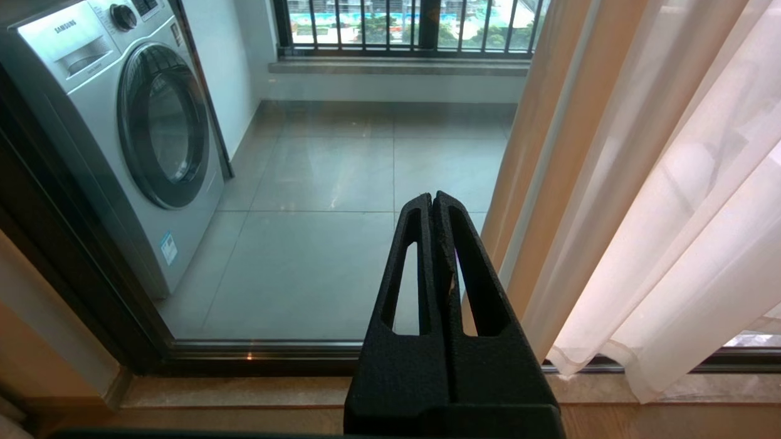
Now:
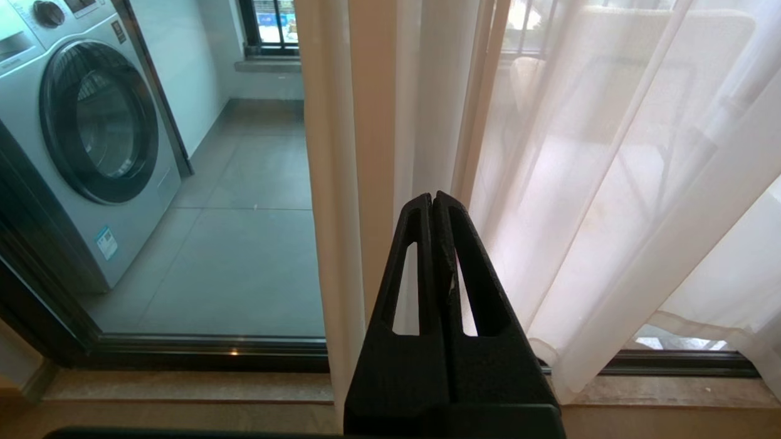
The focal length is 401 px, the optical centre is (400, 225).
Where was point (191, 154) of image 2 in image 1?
[232, 156]
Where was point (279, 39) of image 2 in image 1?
[312, 39]
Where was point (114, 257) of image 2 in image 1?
[174, 262]
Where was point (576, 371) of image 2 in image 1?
[658, 370]
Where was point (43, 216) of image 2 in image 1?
[119, 223]
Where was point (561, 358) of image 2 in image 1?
[638, 357]
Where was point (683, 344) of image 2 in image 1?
[753, 339]
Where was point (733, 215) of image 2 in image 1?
out of view
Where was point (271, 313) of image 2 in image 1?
[333, 316]
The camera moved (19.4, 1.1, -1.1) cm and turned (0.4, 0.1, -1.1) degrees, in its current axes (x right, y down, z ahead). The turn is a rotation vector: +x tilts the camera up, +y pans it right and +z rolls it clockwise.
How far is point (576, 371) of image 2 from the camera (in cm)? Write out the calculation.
Same point in image 1: (658, 370)
Lens distortion: small
Corrected for the turn = (658, 370) rotated by (-0.4, -0.1, 1.1) degrees = (655, 378)
Shift in x = 655 − 576 = 79 px
Pixels from centre = 655 − 400 = 255 px
Depth = (focal length × move right − pixels from centre × move ahead) ÷ shift = (401 × 19.4 − 255 × (-1.1)) ÷ 79 = (7779.4 − (-280.5)) ÷ 79 = 8059.9 ÷ 79 = 102.0 cm
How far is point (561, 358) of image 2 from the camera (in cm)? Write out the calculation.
Same point in image 1: (638, 357)
Lens distortion: small
Corrected for the turn = (638, 357) rotated by (-0.4, -0.1, 1.1) degrees = (635, 365)
Shift in x = 635 − 561 = 74 px
Pixels from centre = 635 − 400 = 235 px
Depth = (focal length × move right − pixels from centre × move ahead) ÷ shift = (401 × 19.4 − 235 × (-1.1)) ÷ 74 = (7779.4 − (-258.5)) ÷ 74 = 8037.9 ÷ 74 = 108.6 cm
